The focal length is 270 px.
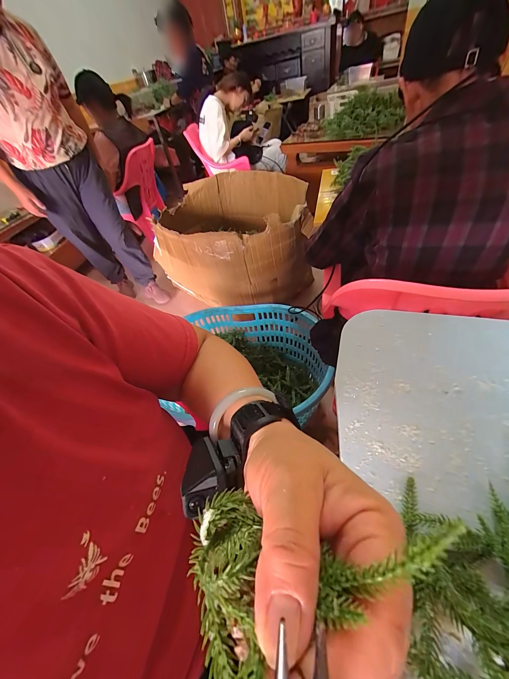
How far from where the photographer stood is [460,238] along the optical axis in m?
0.48

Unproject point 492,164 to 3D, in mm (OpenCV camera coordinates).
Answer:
(366, -270, 409)

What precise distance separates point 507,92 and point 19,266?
684mm

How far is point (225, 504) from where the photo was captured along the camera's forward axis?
0.455 feet

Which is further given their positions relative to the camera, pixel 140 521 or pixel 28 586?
pixel 140 521

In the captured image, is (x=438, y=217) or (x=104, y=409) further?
(x=438, y=217)

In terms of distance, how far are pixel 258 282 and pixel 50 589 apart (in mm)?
1080

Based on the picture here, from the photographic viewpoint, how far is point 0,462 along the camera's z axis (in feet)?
0.51

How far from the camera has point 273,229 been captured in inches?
41.27

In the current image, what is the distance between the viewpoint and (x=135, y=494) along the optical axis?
21.5 centimetres

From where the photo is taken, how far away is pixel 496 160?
40.7 cm

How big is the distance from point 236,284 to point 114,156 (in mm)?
1113

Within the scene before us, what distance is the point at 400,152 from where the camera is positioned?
48.1cm

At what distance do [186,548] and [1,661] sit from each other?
137 mm

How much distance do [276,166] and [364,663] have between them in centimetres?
206.3

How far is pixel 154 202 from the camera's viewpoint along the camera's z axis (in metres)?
1.83

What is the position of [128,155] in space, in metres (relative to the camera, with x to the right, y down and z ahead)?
(-0.717, -1.051, 1.516)

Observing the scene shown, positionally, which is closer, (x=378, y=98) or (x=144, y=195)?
(x=378, y=98)

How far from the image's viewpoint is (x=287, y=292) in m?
1.32

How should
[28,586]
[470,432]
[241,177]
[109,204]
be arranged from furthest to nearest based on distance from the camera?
[241,177]
[109,204]
[470,432]
[28,586]

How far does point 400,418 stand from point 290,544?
0.21 m

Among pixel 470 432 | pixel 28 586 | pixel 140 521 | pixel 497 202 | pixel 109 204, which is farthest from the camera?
pixel 109 204

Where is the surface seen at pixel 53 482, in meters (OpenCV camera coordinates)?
(-0.132, 0.094, 0.174)
